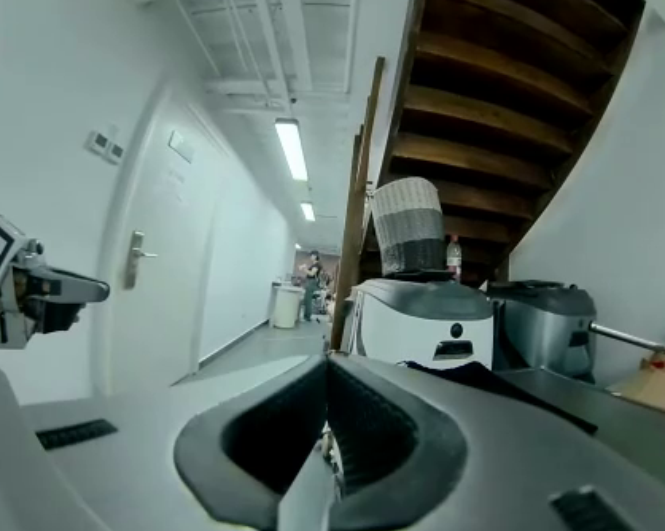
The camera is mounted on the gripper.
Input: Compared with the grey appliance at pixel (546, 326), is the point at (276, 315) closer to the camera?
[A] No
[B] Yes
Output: [A]
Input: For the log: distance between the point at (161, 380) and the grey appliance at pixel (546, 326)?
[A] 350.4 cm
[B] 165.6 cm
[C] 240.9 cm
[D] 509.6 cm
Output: [C]
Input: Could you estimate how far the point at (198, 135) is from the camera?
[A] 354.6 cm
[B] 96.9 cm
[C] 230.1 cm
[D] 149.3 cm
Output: [D]
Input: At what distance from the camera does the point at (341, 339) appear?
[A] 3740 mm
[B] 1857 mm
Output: [B]
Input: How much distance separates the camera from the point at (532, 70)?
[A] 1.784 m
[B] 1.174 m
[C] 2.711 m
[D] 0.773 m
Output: [D]
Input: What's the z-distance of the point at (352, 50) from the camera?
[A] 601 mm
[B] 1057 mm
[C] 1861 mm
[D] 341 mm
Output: [B]
